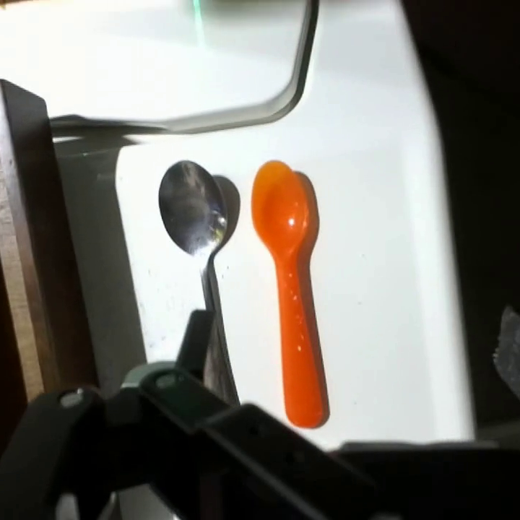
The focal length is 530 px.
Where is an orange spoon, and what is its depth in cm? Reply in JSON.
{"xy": [282, 214], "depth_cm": 31.2}
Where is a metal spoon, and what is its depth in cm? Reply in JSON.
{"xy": [192, 206], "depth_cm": 30.5}
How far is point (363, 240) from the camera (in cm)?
31.6
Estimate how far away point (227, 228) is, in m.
0.32
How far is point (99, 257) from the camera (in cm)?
32.8
